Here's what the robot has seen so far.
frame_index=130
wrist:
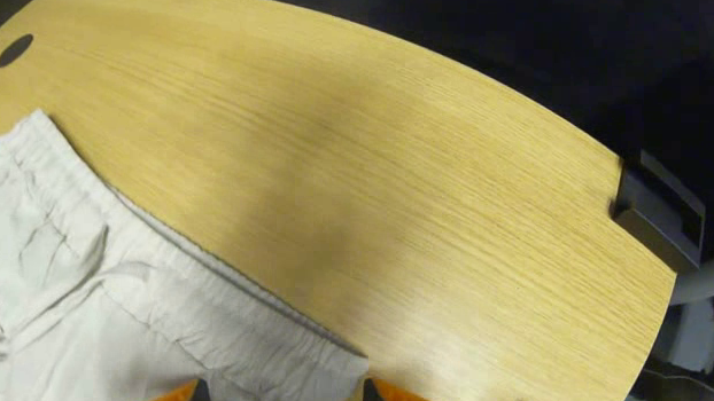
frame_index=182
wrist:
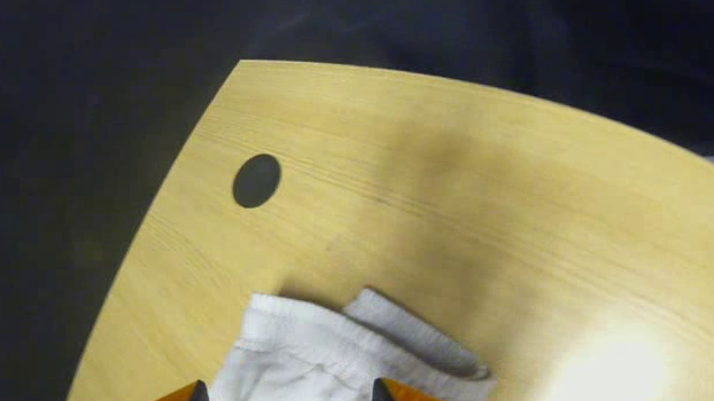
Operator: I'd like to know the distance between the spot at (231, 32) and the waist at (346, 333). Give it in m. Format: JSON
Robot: {"value_m": 0.424}
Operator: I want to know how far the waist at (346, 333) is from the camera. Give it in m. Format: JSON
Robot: {"value_m": 0.254}
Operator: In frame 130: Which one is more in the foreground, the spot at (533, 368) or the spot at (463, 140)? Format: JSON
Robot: {"value": "spot at (533, 368)"}
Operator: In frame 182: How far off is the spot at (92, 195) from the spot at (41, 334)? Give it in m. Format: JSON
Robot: {"value_m": 0.246}
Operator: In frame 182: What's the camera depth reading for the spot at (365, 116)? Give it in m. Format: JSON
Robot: {"value_m": 0.352}
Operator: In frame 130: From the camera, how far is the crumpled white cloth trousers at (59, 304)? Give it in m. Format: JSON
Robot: {"value_m": 0.135}
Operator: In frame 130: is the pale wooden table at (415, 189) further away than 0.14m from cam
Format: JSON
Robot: {"value": true}
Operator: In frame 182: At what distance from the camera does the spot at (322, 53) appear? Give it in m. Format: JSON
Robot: {"value_m": 0.551}
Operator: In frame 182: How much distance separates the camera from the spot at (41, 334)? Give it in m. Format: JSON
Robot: {"value_m": 0.327}
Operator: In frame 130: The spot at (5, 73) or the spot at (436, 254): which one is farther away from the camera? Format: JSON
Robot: {"value": "spot at (5, 73)"}
